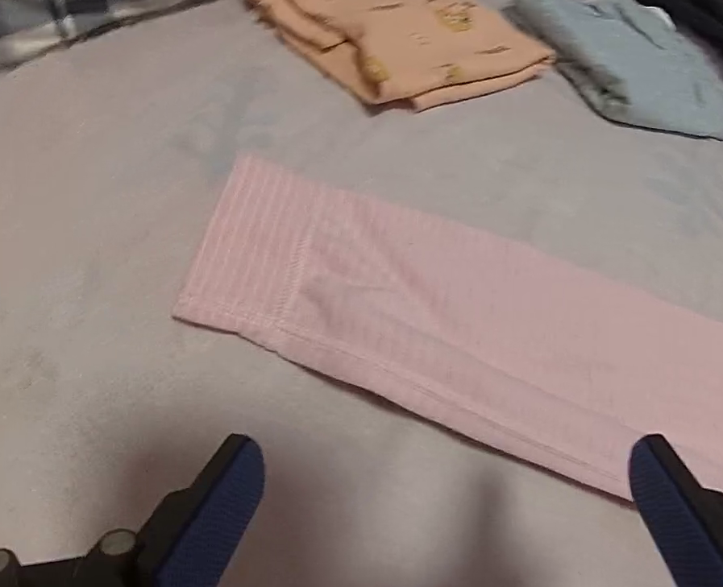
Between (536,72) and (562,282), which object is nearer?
(562,282)

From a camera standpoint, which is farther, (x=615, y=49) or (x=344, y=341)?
(x=615, y=49)

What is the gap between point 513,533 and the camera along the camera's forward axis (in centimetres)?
16.1

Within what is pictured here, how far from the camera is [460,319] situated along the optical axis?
0.214 meters

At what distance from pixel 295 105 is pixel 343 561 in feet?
0.804

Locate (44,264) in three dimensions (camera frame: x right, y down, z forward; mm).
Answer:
(-144, -14, 189)

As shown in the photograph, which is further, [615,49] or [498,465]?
[615,49]

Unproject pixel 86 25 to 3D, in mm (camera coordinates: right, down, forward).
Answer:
(-217, -197, 290)

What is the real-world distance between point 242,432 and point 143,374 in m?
0.044

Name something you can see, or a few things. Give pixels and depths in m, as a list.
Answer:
- pink ribbed garment [492, 336]: 0.211 m
- folded grey-blue garment [638, 62]: 0.382 m
- folded orange garment [386, 14]: 0.322 m

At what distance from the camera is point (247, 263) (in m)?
0.210

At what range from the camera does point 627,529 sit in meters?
0.166

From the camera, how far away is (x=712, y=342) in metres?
0.235

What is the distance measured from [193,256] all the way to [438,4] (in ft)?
0.957

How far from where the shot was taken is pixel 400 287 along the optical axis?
0.219 metres

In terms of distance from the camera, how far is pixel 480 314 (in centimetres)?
21.8

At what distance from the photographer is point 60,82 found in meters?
0.265

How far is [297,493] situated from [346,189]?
15.0cm
